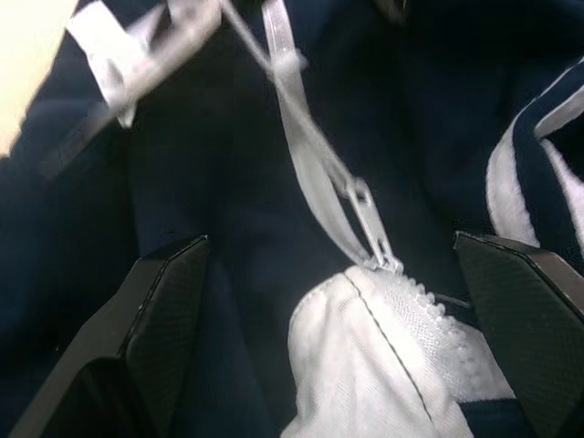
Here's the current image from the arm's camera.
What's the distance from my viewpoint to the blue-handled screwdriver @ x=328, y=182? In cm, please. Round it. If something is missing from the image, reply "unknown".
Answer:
unknown
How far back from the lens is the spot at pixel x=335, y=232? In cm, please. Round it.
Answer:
10
